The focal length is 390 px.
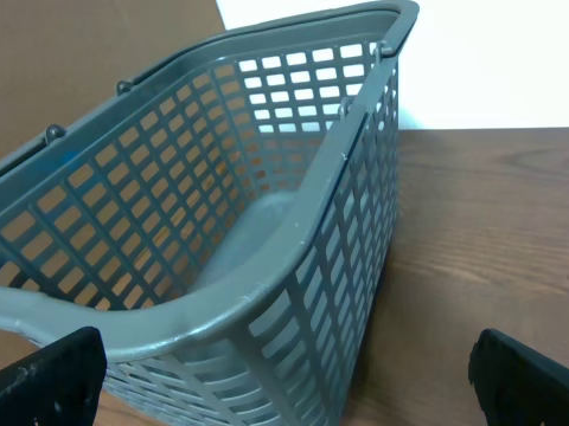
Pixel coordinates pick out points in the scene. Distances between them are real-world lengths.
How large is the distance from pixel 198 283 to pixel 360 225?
28.1 cm

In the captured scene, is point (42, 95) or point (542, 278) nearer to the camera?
point (542, 278)

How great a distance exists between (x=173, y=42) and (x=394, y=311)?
1.741 ft

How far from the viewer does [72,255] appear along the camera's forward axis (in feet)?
1.132

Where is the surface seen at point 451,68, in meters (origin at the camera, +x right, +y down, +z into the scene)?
(0.268, -0.234, 0.616)

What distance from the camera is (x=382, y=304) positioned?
441mm

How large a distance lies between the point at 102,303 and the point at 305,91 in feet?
1.103

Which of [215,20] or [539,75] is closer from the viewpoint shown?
[539,75]

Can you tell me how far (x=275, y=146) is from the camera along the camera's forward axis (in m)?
0.550

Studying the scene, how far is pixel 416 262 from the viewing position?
47.4 centimetres

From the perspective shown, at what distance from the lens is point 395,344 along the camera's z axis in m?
0.398

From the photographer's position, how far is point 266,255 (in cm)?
14.4

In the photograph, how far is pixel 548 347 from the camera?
355mm

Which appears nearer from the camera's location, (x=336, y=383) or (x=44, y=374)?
(x=44, y=374)

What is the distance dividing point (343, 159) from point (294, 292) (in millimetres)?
68

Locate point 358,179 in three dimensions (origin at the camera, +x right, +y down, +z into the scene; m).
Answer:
(0.048, -0.022, 0.249)

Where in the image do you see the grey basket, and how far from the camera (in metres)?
[257,178], 0.588 metres

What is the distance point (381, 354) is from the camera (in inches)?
15.53
